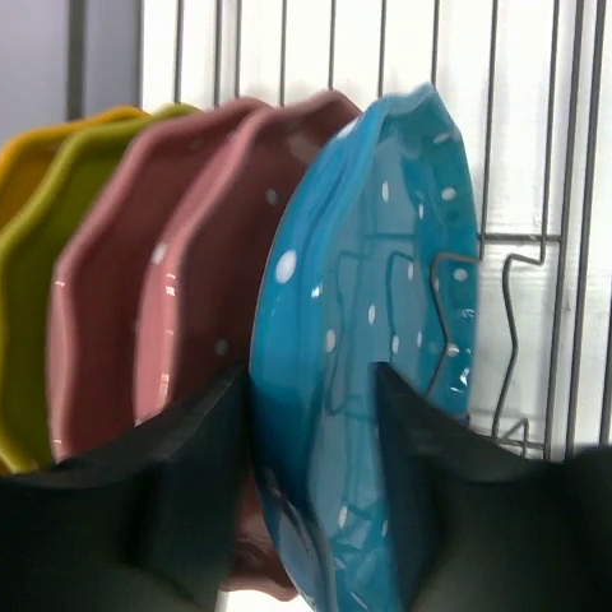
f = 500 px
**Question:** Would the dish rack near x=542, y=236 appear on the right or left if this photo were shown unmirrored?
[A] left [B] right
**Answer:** [B]

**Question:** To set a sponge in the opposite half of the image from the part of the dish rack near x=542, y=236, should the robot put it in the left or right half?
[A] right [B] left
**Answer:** [B]

